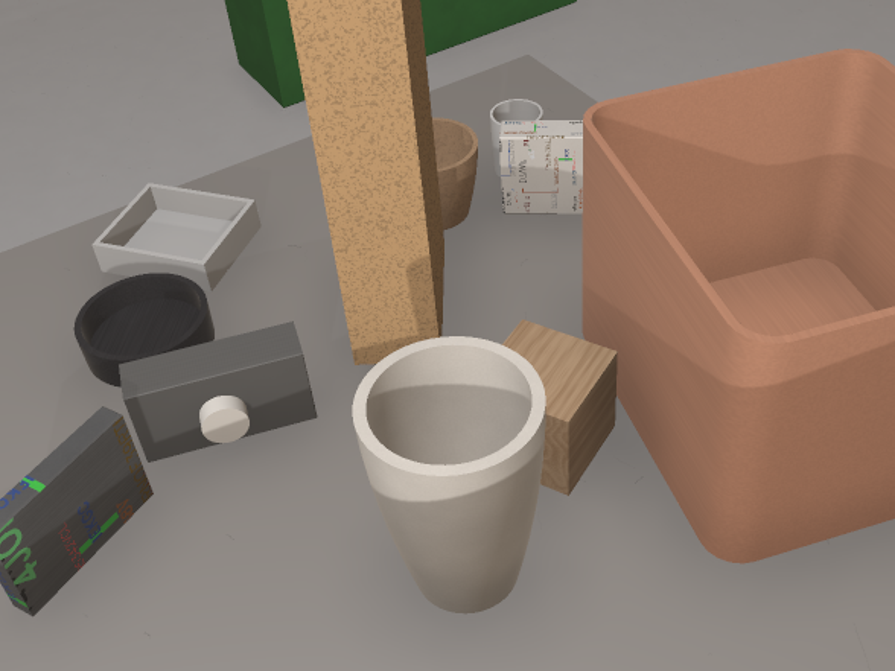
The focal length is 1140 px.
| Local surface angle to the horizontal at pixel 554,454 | 90° |
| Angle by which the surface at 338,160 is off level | 90° |
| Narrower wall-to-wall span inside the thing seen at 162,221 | 2.1 in |
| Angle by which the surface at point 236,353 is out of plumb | 90° |
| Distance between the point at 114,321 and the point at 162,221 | 3.5 in |
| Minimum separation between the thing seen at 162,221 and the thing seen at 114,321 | 0.5 in |
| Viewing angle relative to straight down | 48° |
